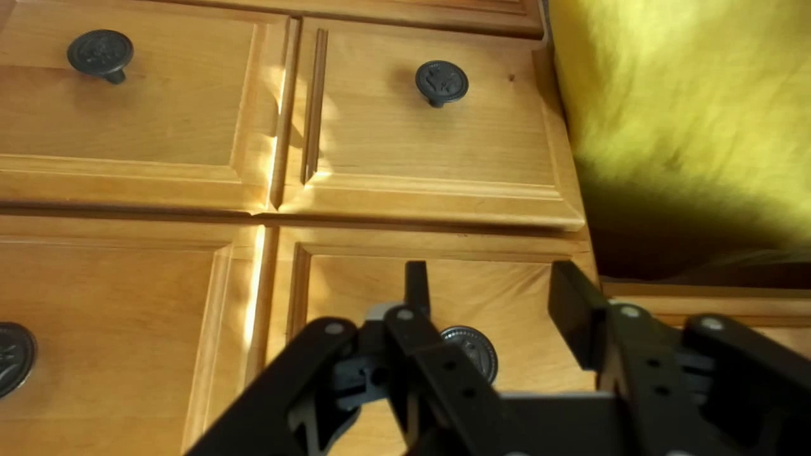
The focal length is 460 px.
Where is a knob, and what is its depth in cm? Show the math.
Position in the image: (479, 348)
Opposite edges: (453, 326), (497, 370)
Apparent span = √((497 - 453)² + (370 - 326)²) = 62 px
Real span ≈ 2.6 cm
Distance = focal length · real span / apparent span = 460 · 2.6 / 62 = 19.3 cm
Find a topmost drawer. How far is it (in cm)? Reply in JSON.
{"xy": [361, 285], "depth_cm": 22.7}
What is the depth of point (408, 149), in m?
0.266
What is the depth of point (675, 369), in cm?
9.4
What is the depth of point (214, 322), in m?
0.212
